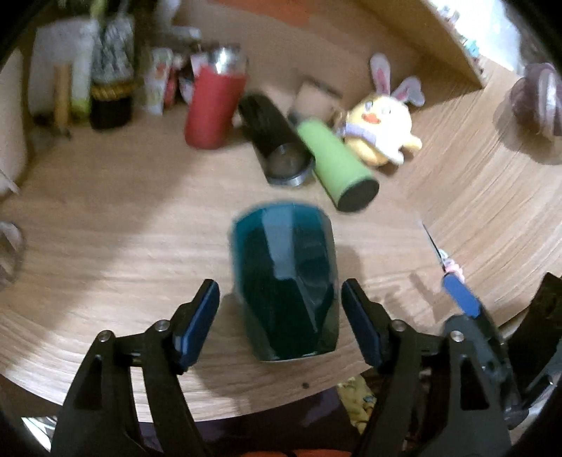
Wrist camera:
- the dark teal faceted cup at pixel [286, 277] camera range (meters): 0.104
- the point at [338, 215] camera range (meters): 0.279
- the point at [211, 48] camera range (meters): 0.249
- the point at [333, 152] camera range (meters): 0.279
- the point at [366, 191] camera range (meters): 0.263
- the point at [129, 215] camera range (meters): 0.152
